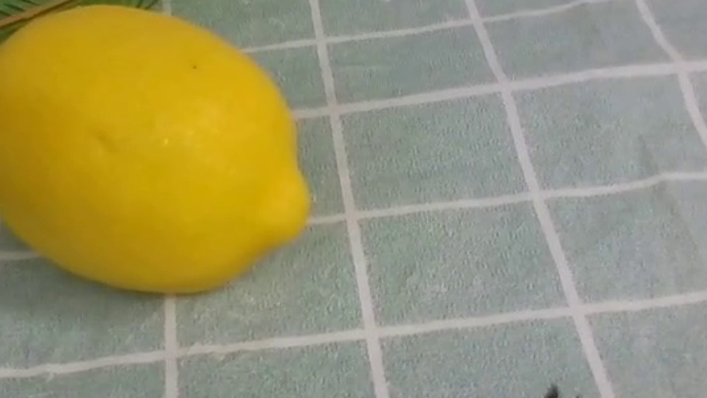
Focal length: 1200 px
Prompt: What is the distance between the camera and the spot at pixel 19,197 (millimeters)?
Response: 275 millimeters.

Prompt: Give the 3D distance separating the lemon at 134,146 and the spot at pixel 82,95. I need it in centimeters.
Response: 1.7 centimeters.

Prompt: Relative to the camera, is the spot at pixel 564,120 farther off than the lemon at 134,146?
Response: Yes.

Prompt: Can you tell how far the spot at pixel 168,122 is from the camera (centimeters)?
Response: 25.9 centimeters.

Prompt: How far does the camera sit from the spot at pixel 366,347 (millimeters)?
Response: 286 millimeters.

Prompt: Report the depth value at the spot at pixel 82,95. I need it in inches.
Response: 10.3 inches.

